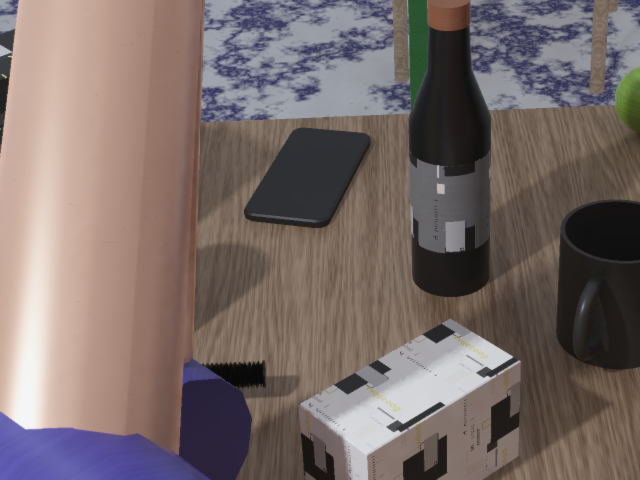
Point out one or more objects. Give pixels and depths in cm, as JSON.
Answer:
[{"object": "phone", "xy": [308, 178], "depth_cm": 123.7}, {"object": "bottle", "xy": [450, 161], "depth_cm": 102.7}]

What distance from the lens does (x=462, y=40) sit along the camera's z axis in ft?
3.266

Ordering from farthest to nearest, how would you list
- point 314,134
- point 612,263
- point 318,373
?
point 314,134
point 318,373
point 612,263

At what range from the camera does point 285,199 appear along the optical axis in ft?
3.970

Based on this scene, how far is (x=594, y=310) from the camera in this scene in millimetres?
987

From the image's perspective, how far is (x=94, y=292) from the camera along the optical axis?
19.76 inches

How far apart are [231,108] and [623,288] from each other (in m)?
1.863

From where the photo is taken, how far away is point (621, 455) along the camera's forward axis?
3.058 feet

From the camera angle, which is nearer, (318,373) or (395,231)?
(318,373)

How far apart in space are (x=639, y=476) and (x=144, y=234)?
500 millimetres

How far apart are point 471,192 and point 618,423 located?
200 mm

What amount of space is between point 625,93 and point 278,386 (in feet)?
1.484

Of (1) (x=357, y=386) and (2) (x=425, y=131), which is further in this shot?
(2) (x=425, y=131)

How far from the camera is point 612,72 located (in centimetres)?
281.0

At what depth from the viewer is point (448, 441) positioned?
0.877 m

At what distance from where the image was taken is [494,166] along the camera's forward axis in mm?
1253

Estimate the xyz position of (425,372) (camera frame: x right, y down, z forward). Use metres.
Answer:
(0.065, 0.082, 0.889)

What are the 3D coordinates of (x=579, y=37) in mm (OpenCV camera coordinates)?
(534, -417, 2951)
